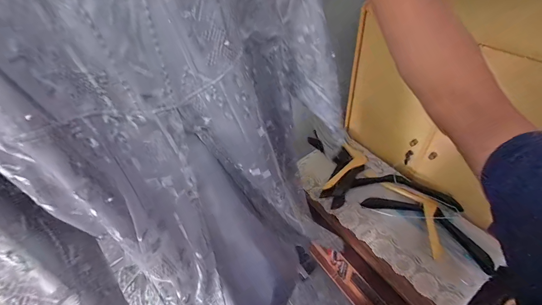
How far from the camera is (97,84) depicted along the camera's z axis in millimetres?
257

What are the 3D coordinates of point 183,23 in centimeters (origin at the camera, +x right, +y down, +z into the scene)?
(-9.3, -13.6, 27.1)

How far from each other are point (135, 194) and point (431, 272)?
0.892 m

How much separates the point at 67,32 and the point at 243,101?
20.0 centimetres

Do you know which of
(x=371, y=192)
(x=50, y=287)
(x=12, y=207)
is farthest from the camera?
(x=371, y=192)

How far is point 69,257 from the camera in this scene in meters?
0.357

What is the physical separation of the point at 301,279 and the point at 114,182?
129.5 centimetres

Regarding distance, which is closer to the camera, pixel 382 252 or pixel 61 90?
pixel 61 90

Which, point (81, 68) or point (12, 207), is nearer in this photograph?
point (81, 68)

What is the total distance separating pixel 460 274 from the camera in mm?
776

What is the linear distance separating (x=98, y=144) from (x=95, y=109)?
0.123ft

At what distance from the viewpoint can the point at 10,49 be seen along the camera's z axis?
8.42 inches

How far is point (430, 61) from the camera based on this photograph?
0.959 feet

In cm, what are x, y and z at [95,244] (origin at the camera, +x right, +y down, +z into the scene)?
(-28.4, 14.9, 40.9)

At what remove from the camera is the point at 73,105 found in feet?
0.857

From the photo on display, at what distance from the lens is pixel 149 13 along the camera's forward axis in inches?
9.80

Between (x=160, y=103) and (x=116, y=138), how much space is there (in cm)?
6.6

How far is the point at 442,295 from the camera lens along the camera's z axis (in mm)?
779

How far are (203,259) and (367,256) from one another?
67.9 centimetres

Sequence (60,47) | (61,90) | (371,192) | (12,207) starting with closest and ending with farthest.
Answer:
(60,47) < (61,90) < (12,207) < (371,192)

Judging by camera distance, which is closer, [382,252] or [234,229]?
[234,229]

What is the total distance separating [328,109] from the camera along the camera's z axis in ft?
1.547

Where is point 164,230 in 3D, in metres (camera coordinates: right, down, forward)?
(-0.149, 0.109, 0.357)
